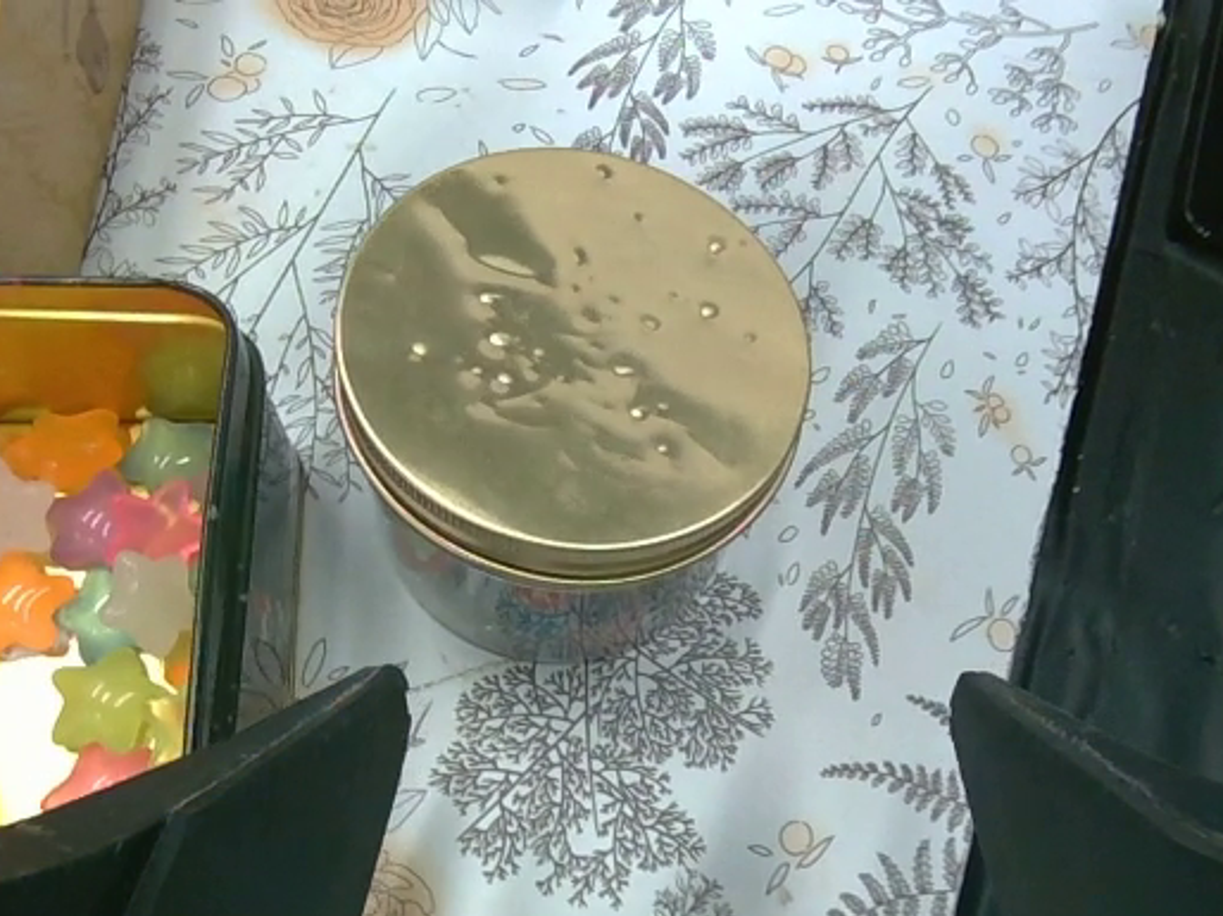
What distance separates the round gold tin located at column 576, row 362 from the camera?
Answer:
Roughly 15.7 cm
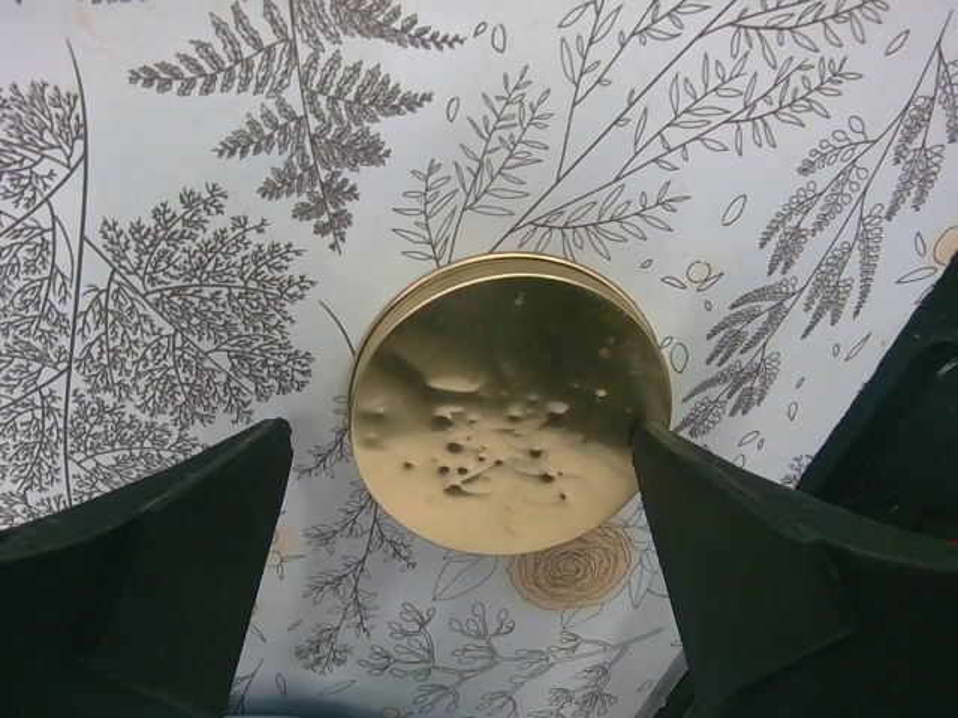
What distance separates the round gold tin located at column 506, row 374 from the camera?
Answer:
Roughly 14.1 cm
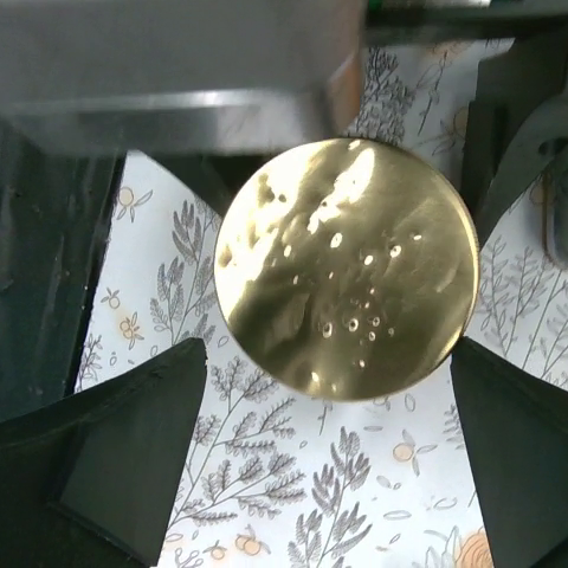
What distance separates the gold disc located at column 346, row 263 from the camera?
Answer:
Roughly 14.0 cm
